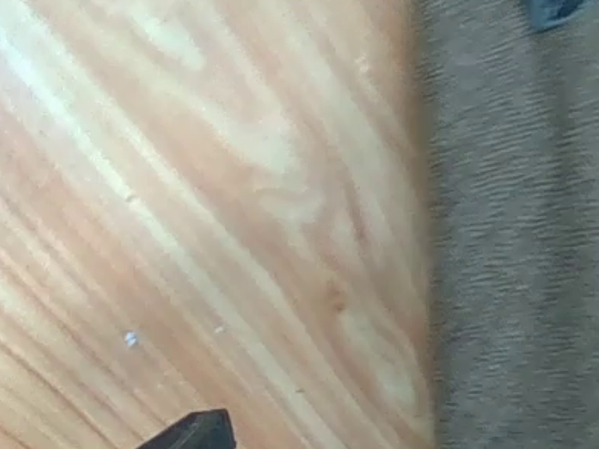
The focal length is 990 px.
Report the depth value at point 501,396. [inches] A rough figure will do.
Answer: 8 inches or so.
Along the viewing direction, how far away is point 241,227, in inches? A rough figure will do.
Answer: 8 inches, roughly.
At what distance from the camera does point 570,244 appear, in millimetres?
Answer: Looks like 206 millimetres.
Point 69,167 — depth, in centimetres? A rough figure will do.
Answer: 19 centimetres or so.
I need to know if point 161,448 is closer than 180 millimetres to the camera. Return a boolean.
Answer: true
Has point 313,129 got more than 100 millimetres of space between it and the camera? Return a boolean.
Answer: true
